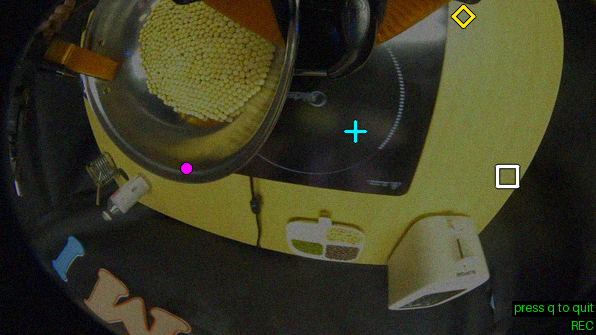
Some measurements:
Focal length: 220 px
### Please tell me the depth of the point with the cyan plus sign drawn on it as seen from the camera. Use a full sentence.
In this image, the depth of the point with the cyan plus sign drawn on it is roughly 21.5 cm.

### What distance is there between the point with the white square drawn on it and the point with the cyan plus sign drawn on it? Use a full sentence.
Taking depth into account, the point with the white square drawn on it and the point with the cyan plus sign drawn on it are 28.7 cm apart.

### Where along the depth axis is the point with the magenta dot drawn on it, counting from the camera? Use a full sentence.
The camera's distance to the point with the magenta dot drawn on it comes out to 18.9 cm.

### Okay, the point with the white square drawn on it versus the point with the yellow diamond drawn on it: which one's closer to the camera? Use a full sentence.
Of the point with the white square drawn on it and the point with the yellow diamond drawn on it, the camera is closer to the point with the yellow diamond drawn on it.

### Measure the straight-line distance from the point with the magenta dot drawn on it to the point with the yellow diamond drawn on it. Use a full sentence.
The point with the magenta dot drawn on it and the point with the yellow diamond drawn on it sit about 34.5 cm from each other.

